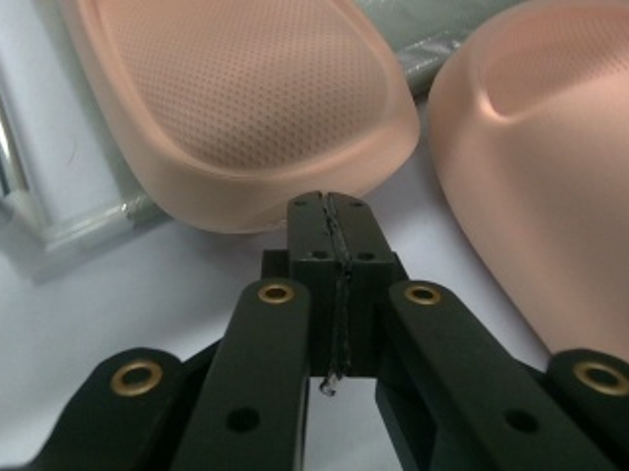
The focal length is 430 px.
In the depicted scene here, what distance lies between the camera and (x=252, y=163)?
0.109 meters

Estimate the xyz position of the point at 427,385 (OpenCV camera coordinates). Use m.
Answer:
(0.016, 0.021, 0.061)

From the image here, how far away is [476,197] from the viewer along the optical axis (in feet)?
0.409

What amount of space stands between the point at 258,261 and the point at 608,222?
0.092 m

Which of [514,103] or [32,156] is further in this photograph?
[32,156]

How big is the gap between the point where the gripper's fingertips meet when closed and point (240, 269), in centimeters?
3.5

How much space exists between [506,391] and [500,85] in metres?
0.099

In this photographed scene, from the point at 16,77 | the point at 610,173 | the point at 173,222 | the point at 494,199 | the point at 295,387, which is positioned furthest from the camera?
the point at 16,77

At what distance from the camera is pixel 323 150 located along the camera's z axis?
11.3cm

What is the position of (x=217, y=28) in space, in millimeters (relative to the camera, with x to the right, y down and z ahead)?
(-33, -70, 142)

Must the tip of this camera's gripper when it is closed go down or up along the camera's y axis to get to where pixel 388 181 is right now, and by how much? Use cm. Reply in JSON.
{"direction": "up", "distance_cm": 2.7}

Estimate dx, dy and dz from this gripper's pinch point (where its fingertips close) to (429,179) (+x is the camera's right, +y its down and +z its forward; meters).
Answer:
(0.036, -0.027, 0.038)

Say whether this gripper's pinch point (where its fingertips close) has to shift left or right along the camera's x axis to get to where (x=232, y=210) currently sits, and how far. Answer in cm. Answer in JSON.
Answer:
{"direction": "left", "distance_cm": 2.5}

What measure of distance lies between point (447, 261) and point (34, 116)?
16.2 cm

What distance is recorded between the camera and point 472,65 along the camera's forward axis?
12.7 centimetres

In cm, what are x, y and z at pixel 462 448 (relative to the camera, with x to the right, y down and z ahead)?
(1.8, 2.6, 5.1)

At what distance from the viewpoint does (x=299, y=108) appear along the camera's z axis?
0.411 ft

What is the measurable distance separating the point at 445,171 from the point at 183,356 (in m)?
0.096

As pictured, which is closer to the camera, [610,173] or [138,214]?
[610,173]

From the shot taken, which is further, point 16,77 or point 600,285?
point 16,77

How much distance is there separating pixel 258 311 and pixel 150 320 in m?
0.069

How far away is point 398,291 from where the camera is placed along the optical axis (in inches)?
3.03

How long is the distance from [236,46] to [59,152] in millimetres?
76

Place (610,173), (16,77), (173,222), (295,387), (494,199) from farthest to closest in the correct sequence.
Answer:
(16,77), (173,222), (494,199), (610,173), (295,387)

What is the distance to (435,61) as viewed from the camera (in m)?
0.170

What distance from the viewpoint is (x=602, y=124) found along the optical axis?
0.314ft

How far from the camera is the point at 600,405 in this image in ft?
0.186
